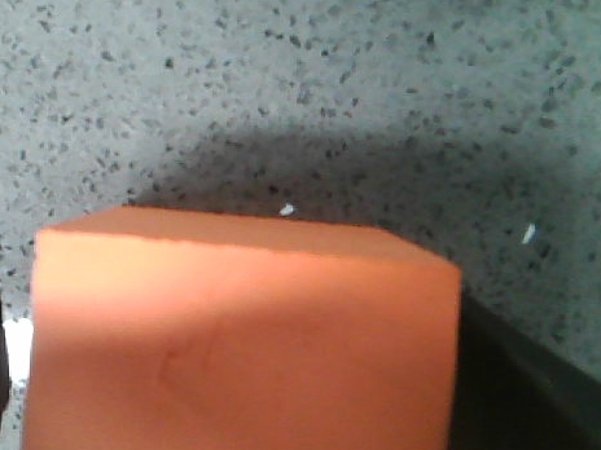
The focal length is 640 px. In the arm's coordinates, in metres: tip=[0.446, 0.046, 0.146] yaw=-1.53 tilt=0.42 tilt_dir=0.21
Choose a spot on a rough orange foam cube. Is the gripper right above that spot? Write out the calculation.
Rough orange foam cube: at (218, 351)
Where the gripper would land: (228, 339)
Offset right in the picture ≈ 0.000 m
Offset up in the picture ≈ 0.004 m
Picture right, in the arm's axes = (cos(yaw), sin(yaw)) = (cos(-1.53), sin(-1.53)) = (0.041, -0.999)
Picture up, in the arm's axes = (-sin(yaw), cos(yaw)) = (0.999, 0.041)
Move = offset right × picture right + offset up × picture up = 0.000 × (0.041, -0.999) + 0.004 × (0.999, 0.041) = (0.004, 0.000) m
Target = tip + move = (0.446, 0.046) + (0.004, 0.000) = (0.450, 0.046) m
Distance to move = √(0.004² + 0.000²) = 0.004 m
Lined up (within 0.02 m)? 0.004 < 0.02, so yes
